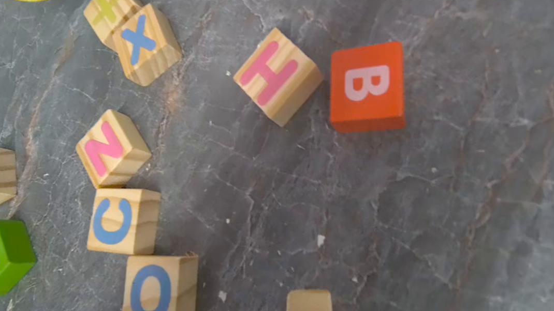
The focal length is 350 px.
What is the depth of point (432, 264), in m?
0.133
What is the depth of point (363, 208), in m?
0.146
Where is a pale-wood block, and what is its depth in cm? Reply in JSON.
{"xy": [114, 151], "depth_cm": 18.0}
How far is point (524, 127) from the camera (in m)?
0.131
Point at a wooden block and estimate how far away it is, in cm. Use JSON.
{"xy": [162, 278], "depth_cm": 15.5}
